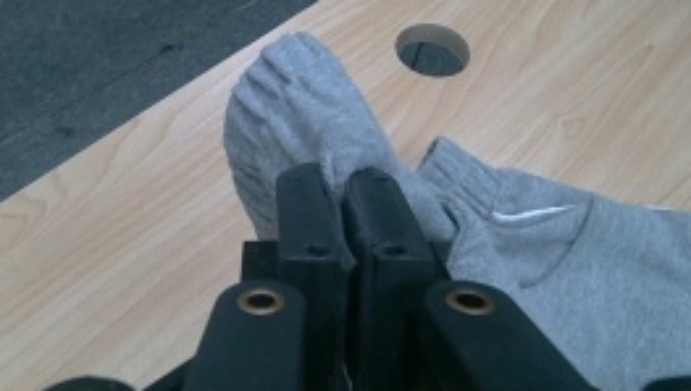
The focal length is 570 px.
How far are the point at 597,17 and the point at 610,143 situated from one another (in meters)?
0.113

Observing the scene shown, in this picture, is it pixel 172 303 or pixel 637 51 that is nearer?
pixel 172 303

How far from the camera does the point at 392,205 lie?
3.81 inches

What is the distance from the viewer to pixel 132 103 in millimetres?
1063

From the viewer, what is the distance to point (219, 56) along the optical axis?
45.26 inches

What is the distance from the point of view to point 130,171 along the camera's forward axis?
30.9 cm

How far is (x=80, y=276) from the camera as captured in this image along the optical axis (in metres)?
0.274

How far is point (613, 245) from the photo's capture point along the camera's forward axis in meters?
0.302

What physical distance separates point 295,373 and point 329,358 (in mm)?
23

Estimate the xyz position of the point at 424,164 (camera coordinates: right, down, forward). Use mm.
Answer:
(42, -18, 321)

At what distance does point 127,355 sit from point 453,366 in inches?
9.02

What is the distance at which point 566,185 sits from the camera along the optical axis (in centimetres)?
31.7

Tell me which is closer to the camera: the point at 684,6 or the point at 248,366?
the point at 248,366

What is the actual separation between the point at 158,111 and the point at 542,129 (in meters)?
0.232

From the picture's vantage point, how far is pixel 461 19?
403mm

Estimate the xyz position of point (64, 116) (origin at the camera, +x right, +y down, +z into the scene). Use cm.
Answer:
(-53.7, -15.0, 102.7)

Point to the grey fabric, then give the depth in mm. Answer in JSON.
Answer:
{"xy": [308, 114], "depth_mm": 144}
